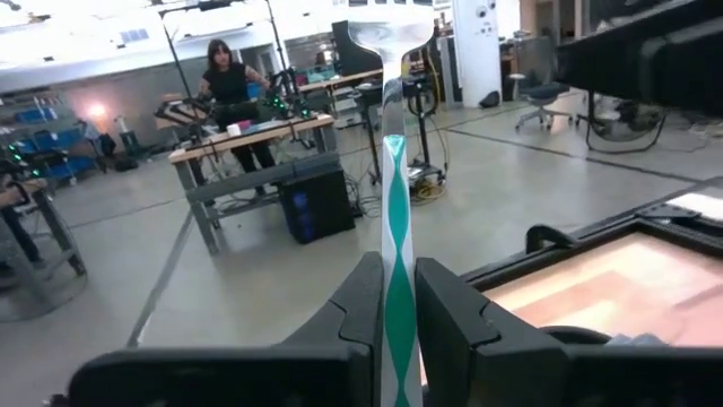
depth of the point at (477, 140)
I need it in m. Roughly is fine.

Its depth is about 4.58 metres.

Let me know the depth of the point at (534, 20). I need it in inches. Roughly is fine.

Approximately 188 inches.

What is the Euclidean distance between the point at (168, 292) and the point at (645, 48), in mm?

2915 millimetres

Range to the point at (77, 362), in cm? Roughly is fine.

Depth: 200 centimetres.

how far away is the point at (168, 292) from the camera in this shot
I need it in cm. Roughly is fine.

Around 255 centimetres.

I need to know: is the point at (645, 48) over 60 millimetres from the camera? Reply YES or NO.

YES

